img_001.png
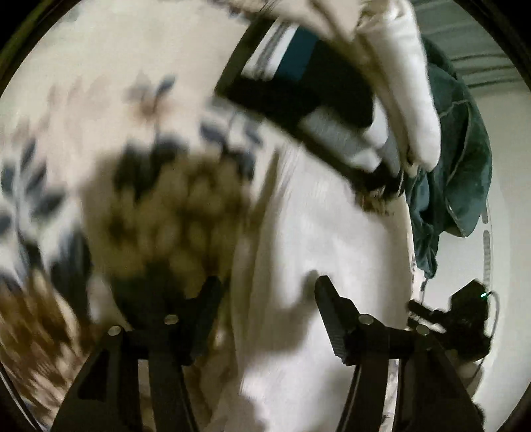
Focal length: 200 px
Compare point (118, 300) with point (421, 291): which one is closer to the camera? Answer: Point (118, 300)
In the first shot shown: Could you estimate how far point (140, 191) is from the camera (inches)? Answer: 3.7 inches
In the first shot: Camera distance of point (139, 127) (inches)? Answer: 3.6 inches
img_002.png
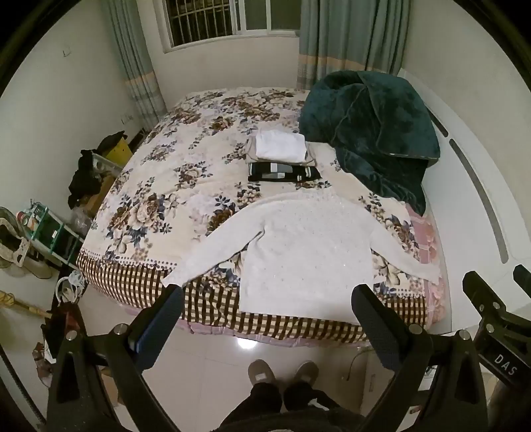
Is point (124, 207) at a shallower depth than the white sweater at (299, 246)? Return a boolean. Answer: False
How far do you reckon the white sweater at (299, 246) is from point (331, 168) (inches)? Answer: 19.0 inches
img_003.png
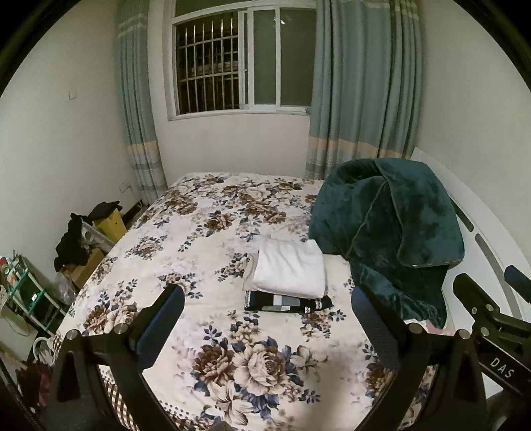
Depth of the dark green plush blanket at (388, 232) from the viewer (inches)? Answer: 33.0 inches
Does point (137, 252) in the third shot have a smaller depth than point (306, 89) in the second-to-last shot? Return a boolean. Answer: True
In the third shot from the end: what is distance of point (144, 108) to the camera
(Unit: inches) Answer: 3.6 inches
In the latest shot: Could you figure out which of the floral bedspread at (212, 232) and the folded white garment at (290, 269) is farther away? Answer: The floral bedspread
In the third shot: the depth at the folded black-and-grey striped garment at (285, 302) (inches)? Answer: 27.2 inches
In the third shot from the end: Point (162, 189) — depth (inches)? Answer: 4.0 inches
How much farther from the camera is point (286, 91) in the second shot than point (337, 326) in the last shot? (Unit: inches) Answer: 29.6 inches
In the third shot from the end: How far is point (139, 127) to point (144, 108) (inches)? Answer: 0.5 inches
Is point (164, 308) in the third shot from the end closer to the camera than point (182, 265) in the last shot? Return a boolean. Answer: True
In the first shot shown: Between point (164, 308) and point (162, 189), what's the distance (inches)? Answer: 2.6 inches
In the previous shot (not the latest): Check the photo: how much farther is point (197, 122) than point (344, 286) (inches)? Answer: 22.7 inches
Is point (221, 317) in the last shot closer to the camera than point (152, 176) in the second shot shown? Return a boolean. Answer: True
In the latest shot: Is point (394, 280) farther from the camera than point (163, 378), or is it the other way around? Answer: Point (394, 280)
